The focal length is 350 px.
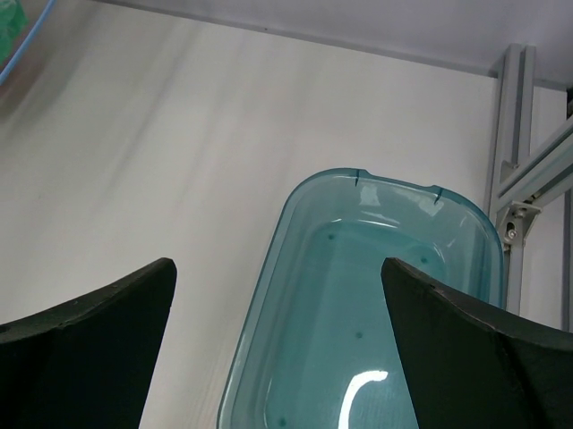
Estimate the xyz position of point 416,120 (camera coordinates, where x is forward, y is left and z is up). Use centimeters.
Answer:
(56.1, -20.9, 15.6)

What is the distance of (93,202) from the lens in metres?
0.527

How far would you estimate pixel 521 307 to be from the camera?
43.8 cm

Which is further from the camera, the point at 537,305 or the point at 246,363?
the point at 537,305

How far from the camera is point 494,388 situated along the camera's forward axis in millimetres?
72

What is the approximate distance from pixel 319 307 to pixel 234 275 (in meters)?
0.120

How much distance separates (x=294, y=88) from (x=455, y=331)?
569 millimetres

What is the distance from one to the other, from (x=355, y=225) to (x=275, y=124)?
0.214 m

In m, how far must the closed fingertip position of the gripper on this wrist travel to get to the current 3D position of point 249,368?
0.268

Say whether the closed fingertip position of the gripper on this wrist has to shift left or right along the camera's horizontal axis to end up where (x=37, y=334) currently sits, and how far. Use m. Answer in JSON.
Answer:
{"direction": "left", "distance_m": 0.047}

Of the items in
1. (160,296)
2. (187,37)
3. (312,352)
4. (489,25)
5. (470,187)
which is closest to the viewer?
(160,296)

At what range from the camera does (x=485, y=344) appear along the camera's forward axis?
7.5 cm

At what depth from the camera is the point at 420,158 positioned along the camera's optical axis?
53.3cm

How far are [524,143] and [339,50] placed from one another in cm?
34.0

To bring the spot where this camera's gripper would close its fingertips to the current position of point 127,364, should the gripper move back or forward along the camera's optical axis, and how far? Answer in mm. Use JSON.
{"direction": "back", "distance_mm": 46}

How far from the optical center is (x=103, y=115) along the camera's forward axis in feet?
1.950

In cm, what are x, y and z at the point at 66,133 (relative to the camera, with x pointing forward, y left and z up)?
(58.3, 36.9, 14.1)

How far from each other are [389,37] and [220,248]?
47.8 centimetres

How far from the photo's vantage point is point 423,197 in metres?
0.424

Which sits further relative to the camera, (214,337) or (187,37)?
(187,37)

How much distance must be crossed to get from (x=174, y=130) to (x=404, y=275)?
52.9 cm

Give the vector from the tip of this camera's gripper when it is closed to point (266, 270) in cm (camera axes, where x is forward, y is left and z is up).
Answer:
(24.7, 1.9, -3.9)

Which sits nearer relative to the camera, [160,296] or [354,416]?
[160,296]

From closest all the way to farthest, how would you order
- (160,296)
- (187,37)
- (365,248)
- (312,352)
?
(160,296)
(312,352)
(365,248)
(187,37)

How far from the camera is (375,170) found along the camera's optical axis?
0.528 meters

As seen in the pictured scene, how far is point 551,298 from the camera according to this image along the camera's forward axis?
442mm

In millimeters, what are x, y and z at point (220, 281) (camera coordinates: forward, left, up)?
(471, 88, -85)
